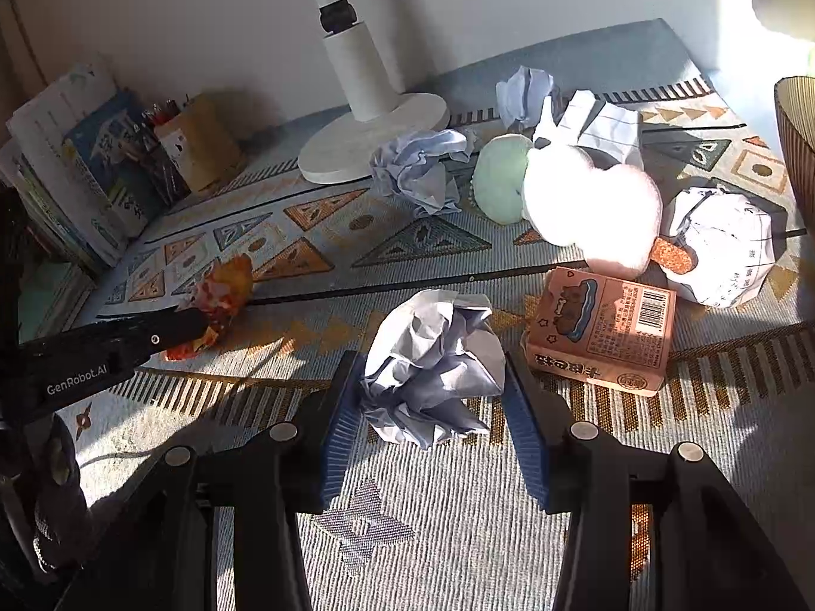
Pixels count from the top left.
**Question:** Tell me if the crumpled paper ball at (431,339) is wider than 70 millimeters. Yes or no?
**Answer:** no

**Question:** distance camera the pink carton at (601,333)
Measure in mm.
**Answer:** 124

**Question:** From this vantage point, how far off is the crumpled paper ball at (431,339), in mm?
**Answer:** 100

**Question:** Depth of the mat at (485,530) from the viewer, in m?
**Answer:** 0.104

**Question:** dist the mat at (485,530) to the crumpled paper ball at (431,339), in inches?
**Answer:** 3.0

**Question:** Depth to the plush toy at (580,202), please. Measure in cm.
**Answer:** 15.2

